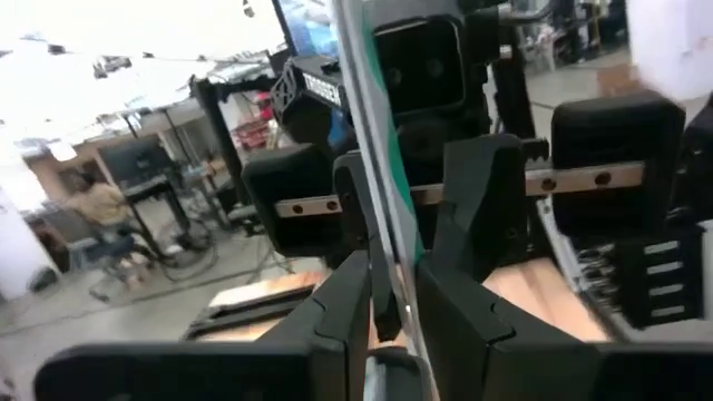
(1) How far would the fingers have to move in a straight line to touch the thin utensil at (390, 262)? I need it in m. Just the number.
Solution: 0.003
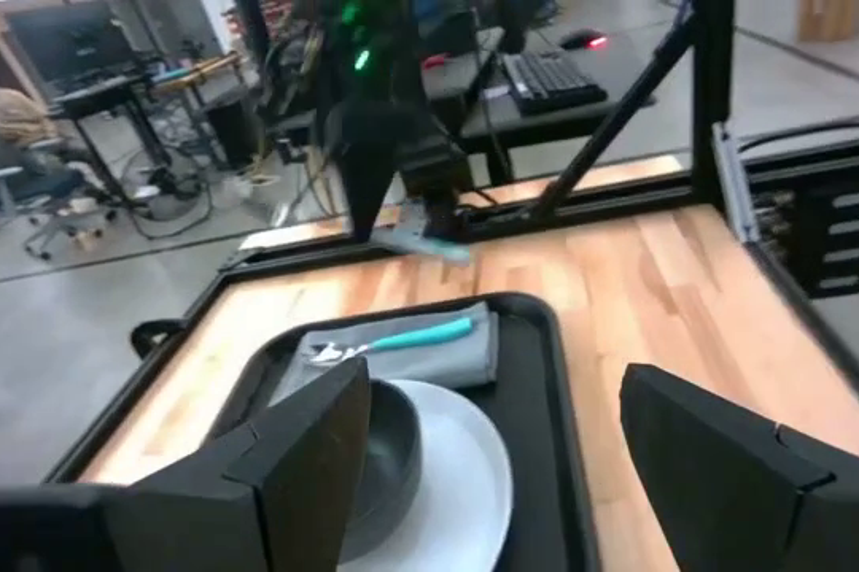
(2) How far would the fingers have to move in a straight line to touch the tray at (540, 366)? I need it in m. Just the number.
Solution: 0.397
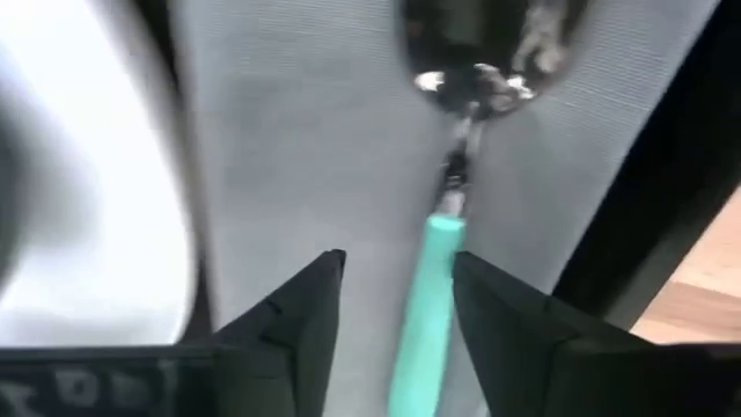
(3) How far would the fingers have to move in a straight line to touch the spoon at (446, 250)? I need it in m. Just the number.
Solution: 0.014
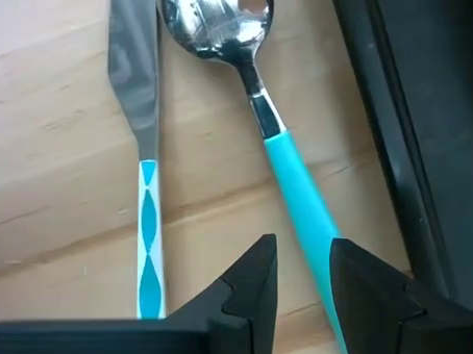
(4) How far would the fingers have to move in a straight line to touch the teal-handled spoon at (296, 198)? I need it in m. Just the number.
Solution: 0.023
